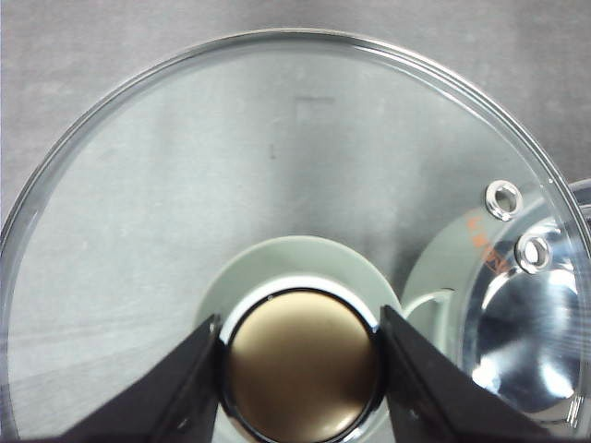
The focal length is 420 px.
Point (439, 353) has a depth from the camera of 98 mm.
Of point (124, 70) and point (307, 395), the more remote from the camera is point (124, 70).
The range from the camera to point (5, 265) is 155 mm.
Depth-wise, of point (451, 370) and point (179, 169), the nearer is point (451, 370).
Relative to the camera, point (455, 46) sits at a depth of 439 mm.
